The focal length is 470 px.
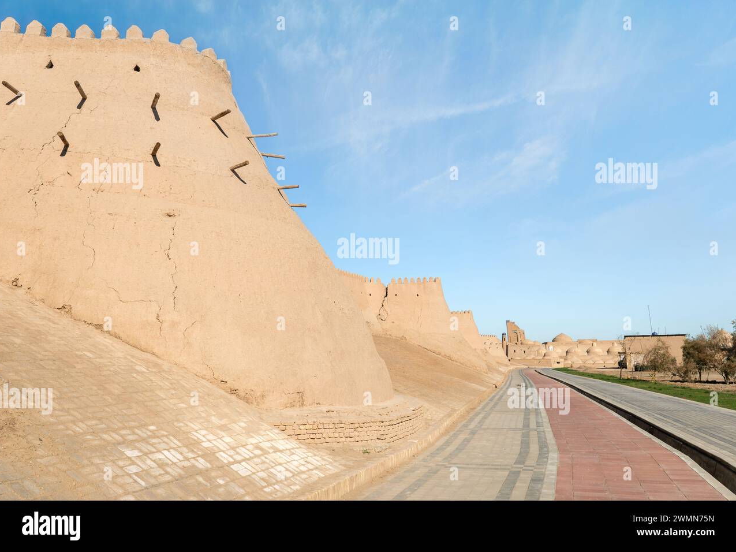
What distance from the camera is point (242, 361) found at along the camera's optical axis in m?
8.18

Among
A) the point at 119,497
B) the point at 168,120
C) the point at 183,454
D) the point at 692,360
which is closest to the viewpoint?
the point at 119,497

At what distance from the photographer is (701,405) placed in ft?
53.8

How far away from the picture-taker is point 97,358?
658 centimetres

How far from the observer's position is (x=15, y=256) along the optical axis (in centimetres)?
800

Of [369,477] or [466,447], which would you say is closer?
[369,477]

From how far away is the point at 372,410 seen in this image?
9.95m

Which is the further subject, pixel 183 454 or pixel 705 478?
pixel 705 478

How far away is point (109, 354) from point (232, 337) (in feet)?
6.44

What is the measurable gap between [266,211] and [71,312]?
4434mm

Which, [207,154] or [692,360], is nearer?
[207,154]

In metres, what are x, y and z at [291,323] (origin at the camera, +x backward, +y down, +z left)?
(-9.36, 0.96, 1.53)

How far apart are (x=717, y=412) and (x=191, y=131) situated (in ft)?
54.8

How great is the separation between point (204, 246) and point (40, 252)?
2673 mm

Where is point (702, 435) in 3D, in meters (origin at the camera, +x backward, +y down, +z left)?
(-9.67, 3.31, -6.92)

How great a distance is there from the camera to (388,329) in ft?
107

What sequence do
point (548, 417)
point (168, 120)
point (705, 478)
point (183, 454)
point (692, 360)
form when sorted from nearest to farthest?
point (183, 454) → point (705, 478) → point (168, 120) → point (548, 417) → point (692, 360)

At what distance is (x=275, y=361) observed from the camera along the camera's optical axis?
8.65 meters

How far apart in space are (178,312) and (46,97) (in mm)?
5971

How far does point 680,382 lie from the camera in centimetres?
3524

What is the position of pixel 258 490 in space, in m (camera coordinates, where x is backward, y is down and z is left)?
(-5.73, 2.63, 1.34)

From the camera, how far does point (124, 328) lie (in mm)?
7741

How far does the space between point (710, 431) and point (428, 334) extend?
23641 mm
